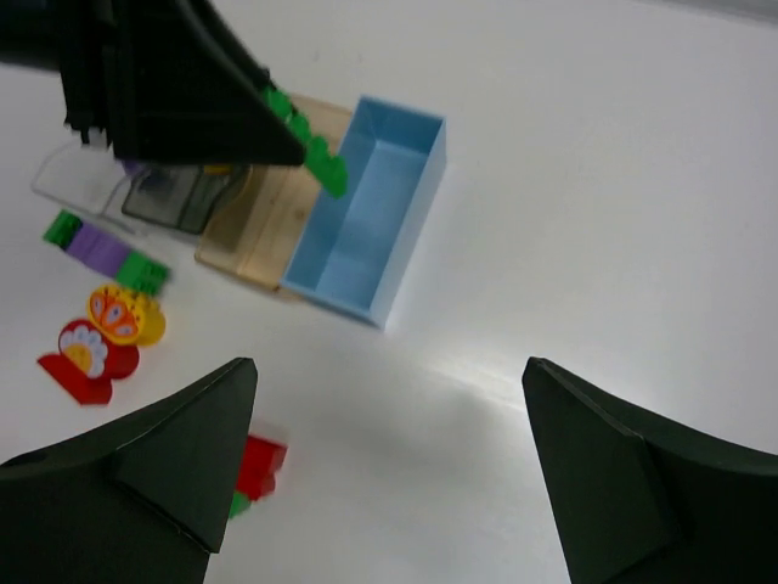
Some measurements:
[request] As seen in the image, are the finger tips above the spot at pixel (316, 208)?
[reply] No
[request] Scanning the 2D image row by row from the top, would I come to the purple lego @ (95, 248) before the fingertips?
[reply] Yes
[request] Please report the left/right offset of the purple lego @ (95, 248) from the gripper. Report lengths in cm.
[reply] Left by 24.9 centimeters
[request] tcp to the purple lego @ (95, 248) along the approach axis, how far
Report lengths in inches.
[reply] 8.4 inches
